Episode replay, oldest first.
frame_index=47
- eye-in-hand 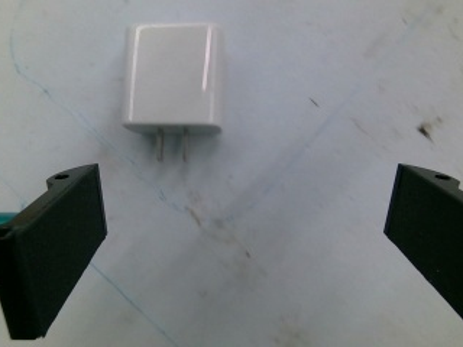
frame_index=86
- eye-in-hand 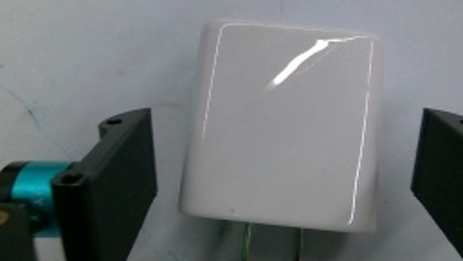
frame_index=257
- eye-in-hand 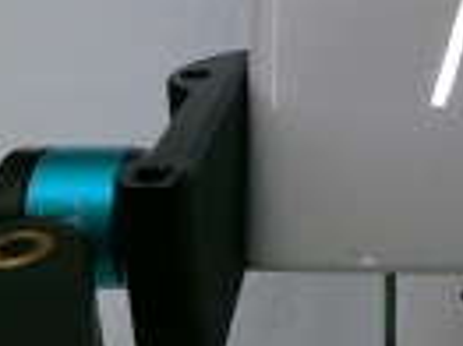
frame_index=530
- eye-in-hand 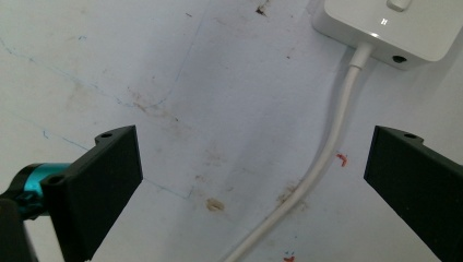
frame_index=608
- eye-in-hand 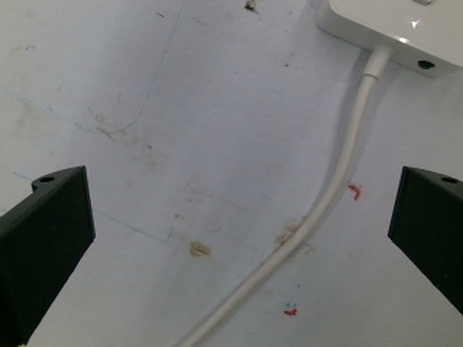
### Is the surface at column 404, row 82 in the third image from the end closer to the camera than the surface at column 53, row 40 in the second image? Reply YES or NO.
YES

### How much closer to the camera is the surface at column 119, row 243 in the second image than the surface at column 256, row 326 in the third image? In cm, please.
14.7 cm

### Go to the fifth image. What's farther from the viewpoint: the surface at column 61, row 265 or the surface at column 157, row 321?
the surface at column 157, row 321

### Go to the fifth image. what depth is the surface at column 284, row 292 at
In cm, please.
22.1 cm

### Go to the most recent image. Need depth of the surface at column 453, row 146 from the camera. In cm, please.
20.4 cm

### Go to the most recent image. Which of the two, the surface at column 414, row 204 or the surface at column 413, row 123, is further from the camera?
the surface at column 413, row 123

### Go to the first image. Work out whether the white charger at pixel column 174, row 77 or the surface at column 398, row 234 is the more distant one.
the white charger at pixel column 174, row 77

